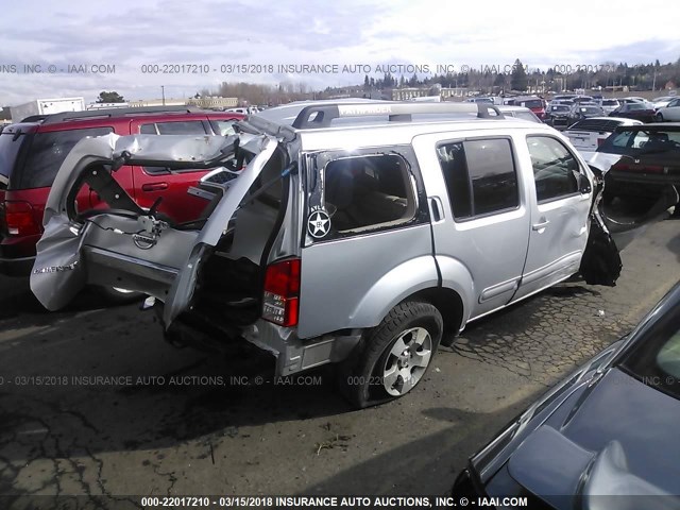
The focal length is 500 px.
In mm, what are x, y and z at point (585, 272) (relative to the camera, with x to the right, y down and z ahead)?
(2460, 175, 5008)

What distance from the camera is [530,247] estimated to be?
401cm

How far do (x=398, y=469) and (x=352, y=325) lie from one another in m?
0.84

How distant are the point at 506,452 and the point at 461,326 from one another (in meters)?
1.85

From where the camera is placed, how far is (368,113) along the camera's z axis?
3244 mm

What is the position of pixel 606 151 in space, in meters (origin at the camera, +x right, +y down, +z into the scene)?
(4.69, -1.83, 8.83)

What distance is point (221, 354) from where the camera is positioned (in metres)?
3.12

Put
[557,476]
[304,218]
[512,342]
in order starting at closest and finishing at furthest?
[557,476] < [304,218] < [512,342]

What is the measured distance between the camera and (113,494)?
2.66 m

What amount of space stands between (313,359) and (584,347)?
8.15ft

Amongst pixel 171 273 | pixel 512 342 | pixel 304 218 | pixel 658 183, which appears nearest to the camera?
pixel 304 218

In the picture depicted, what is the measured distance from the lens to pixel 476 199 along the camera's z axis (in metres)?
3.55

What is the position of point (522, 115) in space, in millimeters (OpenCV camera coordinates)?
(2678, -2054, 7359)

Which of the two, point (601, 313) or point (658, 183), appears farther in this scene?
point (658, 183)

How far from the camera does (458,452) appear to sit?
9.61 ft

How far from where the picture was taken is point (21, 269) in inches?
184

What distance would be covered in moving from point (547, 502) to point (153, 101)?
3192 cm

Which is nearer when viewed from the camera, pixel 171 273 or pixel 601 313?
pixel 171 273

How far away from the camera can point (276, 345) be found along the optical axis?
113 inches

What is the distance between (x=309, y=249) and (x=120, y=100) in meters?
35.7

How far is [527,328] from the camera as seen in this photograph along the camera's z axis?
447 cm

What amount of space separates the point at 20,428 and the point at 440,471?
8.72 ft

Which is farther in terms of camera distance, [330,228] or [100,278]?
[100,278]
